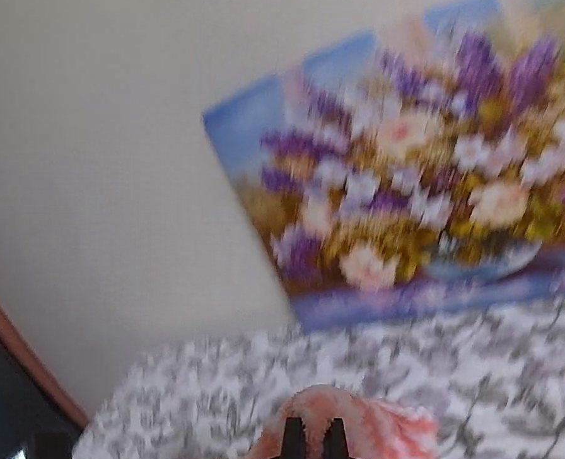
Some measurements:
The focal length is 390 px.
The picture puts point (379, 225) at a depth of 52 cm.
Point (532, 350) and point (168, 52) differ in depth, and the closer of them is point (532, 350).
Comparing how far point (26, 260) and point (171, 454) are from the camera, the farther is point (26, 260).
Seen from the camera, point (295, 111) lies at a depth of 51 cm.
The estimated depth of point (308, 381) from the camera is 53 cm.
